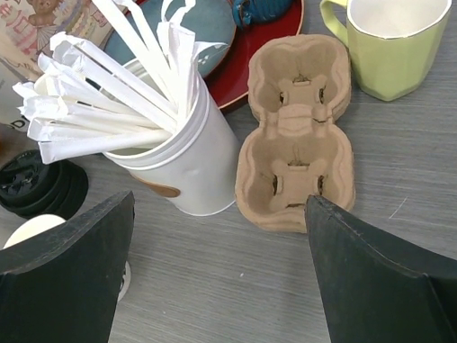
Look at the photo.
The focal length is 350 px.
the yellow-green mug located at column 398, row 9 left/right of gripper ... Right
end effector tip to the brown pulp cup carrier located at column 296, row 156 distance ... 9 inches
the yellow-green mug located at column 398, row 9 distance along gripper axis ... 10 inches
